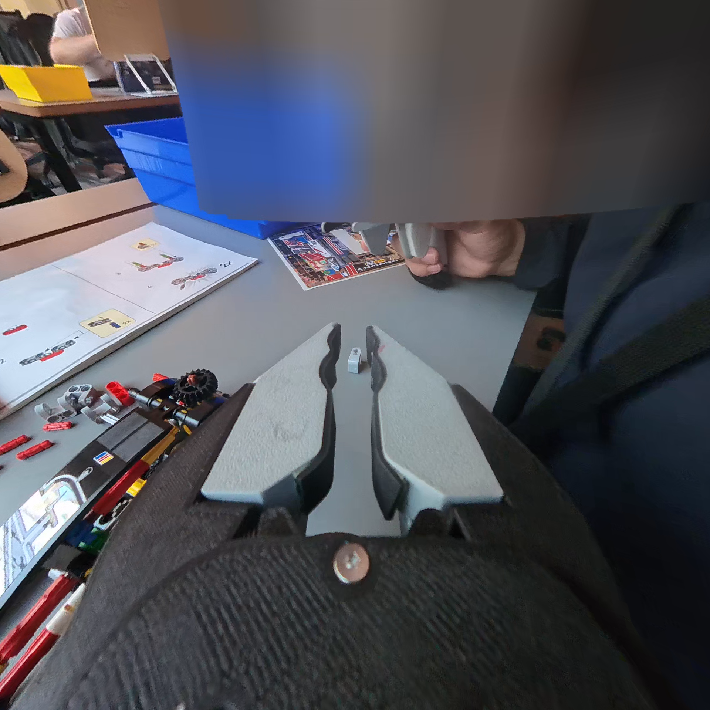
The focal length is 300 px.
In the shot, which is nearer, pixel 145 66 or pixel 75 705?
pixel 75 705

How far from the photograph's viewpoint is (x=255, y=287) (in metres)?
0.322

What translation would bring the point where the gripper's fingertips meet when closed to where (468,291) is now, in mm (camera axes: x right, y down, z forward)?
(125, -54, 173)

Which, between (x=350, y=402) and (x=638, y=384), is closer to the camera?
(x=638, y=384)

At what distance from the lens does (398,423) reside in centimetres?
8.1

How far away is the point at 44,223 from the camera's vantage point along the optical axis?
1.416 ft

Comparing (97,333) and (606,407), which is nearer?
(606,407)

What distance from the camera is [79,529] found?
0.120m

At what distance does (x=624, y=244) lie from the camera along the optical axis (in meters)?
0.186

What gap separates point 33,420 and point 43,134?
1964 mm

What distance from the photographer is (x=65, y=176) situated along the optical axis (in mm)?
1520

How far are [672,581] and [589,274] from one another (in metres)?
0.174

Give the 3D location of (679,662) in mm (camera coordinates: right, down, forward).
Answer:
(138, 130, 126)

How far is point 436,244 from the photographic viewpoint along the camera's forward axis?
277mm

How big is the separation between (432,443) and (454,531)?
0.065 ft

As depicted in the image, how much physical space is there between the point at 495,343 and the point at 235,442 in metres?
0.249

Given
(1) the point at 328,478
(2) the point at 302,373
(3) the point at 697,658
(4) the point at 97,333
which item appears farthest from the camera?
(4) the point at 97,333

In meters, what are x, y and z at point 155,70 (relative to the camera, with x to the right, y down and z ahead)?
(-1.016, -1.451, 1.517)

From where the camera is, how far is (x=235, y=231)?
0.425m

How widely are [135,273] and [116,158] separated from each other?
1.992m

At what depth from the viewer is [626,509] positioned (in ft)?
0.465

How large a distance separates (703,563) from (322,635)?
160 millimetres

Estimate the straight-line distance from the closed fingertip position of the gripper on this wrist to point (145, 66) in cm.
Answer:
219.4

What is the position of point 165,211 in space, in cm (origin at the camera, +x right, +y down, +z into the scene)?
(-30.1, -22.8, 47.3)

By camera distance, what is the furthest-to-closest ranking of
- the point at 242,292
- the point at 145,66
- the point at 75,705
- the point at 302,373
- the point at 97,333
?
the point at 145,66, the point at 242,292, the point at 97,333, the point at 302,373, the point at 75,705

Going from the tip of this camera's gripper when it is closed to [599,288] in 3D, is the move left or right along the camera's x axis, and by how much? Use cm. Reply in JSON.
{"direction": "right", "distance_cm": 15.8}

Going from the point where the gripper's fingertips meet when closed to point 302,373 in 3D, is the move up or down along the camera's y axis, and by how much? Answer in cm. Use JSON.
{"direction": "down", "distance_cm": 2.1}
